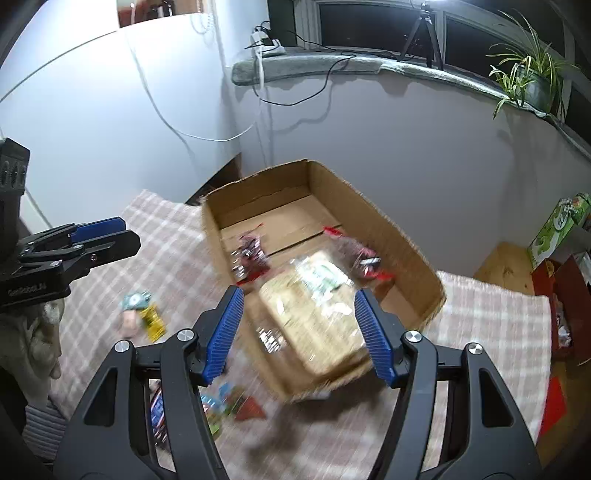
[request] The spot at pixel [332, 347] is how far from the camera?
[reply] It's about 166 millimetres away.
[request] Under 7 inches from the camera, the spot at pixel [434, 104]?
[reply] No
